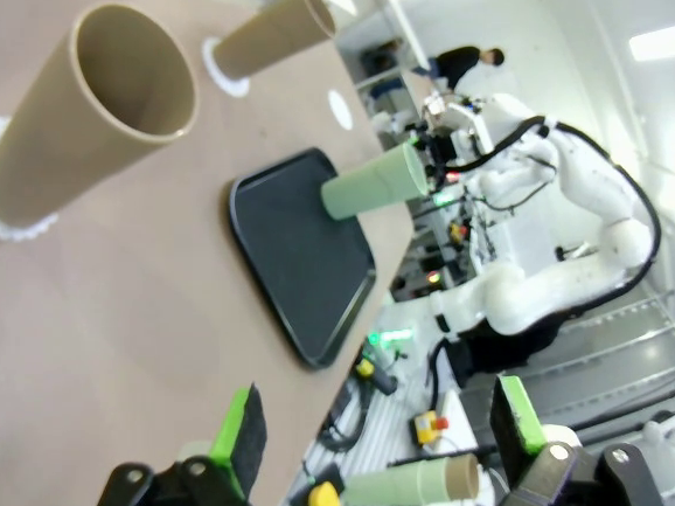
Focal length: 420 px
Check: the surface at column 614, row 388 nearer than 100 centimeters to camera? No
Check: the surface at column 563, row 272 nearer than 52 centimeters to camera? No
Check: the surface at column 304, row 434 nearer than 23 centimeters to camera? No
